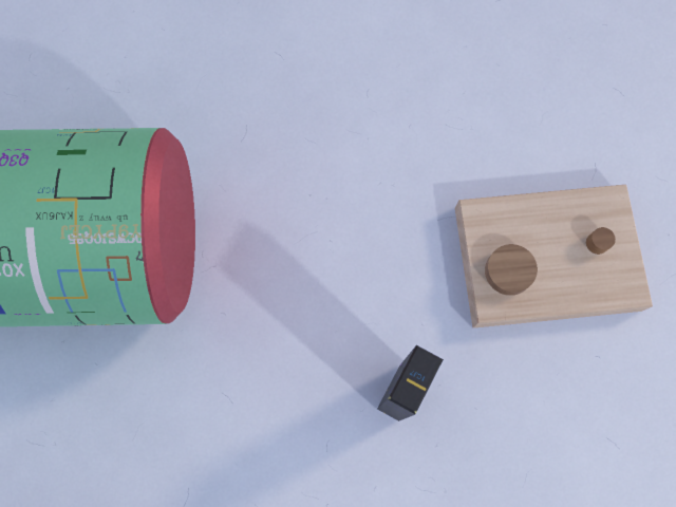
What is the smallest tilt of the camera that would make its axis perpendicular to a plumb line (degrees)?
75
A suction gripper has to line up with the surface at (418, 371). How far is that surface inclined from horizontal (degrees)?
0
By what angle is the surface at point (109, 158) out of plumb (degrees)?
67
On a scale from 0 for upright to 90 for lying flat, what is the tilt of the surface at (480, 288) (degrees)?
90
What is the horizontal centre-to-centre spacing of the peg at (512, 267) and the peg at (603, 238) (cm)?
4.0
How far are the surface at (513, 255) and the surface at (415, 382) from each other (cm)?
8.5
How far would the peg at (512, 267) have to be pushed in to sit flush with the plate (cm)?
0.7
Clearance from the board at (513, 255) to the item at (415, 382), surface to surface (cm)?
3.0
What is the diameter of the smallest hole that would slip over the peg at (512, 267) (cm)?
2.0
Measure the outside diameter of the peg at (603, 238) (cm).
1.0
